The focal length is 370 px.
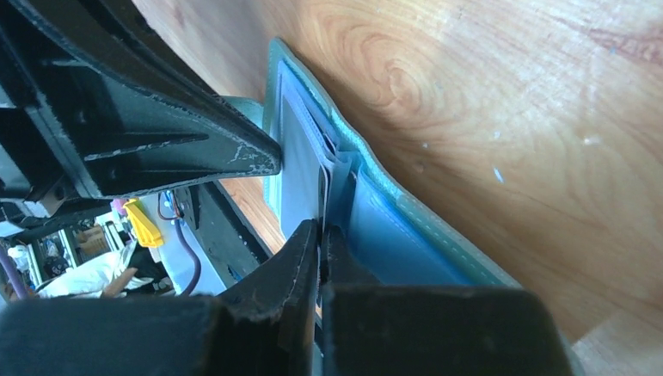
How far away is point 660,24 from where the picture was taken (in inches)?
2.48

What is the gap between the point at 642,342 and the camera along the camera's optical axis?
8.3 centimetres

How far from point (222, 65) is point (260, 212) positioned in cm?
9.8

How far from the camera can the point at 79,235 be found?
372.4cm

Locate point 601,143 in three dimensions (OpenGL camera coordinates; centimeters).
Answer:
(5.7, 0.9, -7.6)

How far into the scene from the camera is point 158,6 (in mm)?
274

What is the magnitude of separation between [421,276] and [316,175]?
5.3 cm

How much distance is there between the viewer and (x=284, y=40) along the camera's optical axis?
158 mm

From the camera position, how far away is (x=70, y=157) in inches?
5.95

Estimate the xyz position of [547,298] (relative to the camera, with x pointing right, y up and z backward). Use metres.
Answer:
(0.059, -0.030, -0.099)

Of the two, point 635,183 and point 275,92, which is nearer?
point 635,183

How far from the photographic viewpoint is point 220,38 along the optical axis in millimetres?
208

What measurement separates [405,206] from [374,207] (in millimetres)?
11

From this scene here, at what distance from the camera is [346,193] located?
0.429ft

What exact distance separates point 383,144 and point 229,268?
0.276 m

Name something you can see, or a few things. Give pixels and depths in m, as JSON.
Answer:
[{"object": "leaves", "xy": [324, 188], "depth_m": 0.133}]

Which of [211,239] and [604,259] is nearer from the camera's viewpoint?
[604,259]
